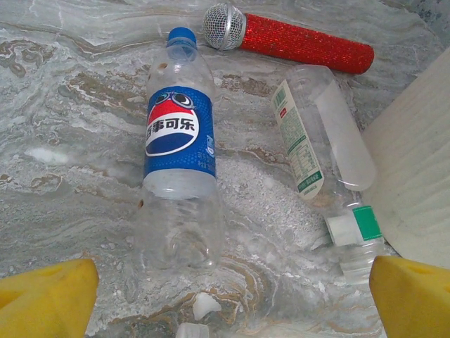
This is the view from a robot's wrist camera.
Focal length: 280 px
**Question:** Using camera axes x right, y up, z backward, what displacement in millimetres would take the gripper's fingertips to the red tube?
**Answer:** (91, 193, -248)

